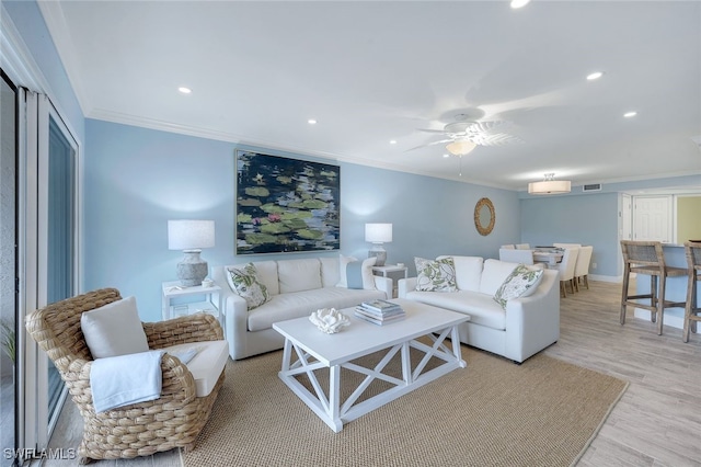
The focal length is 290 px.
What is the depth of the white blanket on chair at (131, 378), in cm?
141.3
